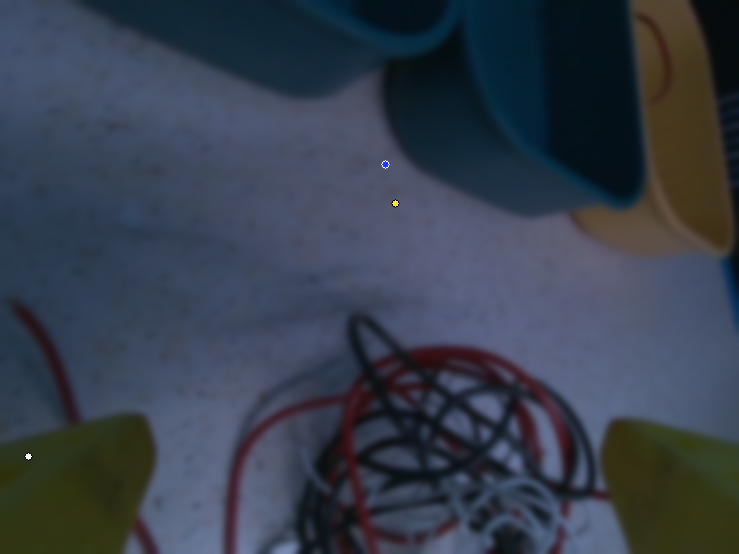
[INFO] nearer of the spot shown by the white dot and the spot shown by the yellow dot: The spot shown by the white dot.
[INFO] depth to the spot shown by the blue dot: 22.9 cm.
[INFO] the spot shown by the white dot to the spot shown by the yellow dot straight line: 18.3 cm.
